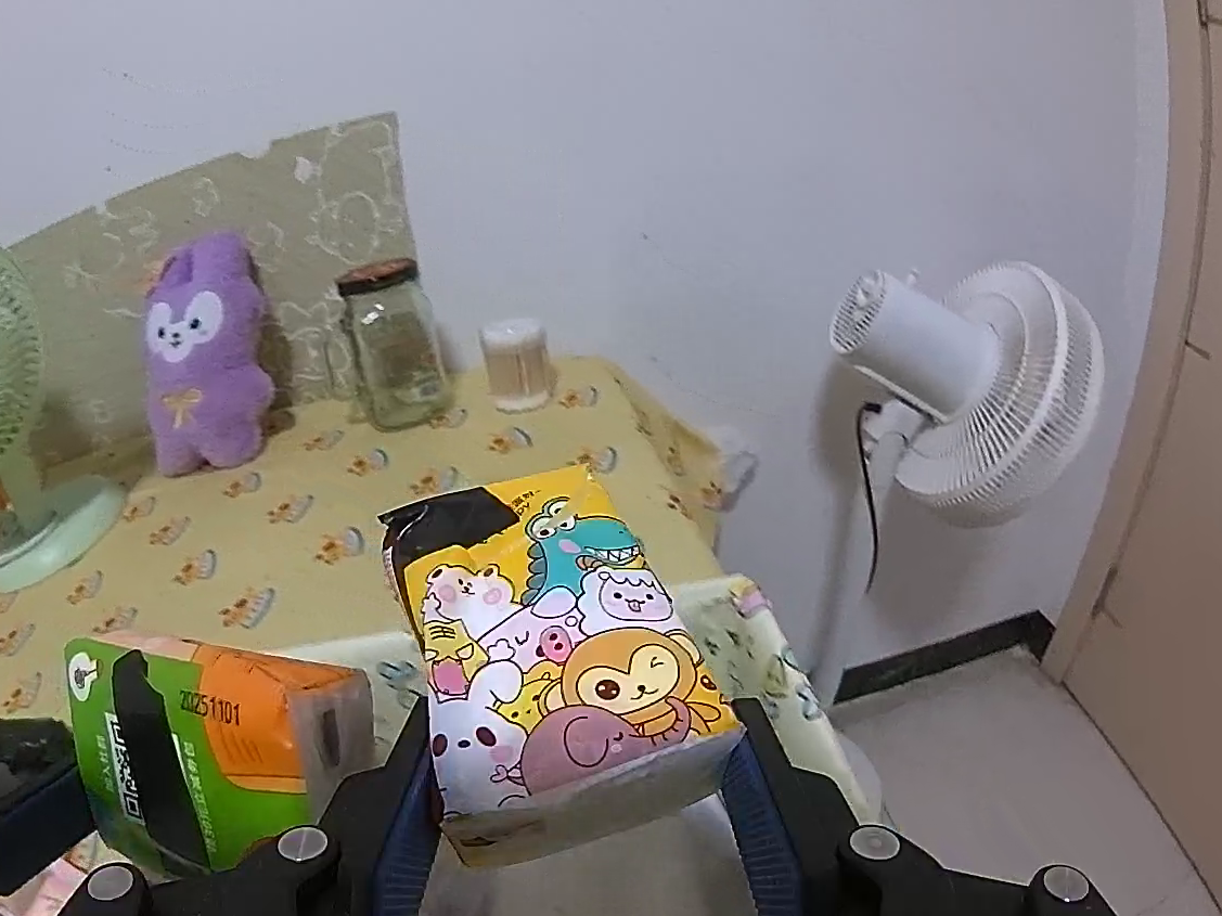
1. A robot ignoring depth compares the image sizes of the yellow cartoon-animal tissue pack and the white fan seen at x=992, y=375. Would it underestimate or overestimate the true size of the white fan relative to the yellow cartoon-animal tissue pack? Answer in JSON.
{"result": "underestimate"}
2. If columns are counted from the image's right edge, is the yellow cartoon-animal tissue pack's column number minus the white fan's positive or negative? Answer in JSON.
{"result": "positive"}
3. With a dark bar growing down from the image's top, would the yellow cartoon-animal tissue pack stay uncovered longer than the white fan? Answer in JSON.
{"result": "yes"}
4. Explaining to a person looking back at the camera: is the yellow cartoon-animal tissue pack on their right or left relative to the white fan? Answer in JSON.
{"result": "right"}
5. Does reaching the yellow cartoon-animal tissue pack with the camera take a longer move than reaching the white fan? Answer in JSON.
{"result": "no"}
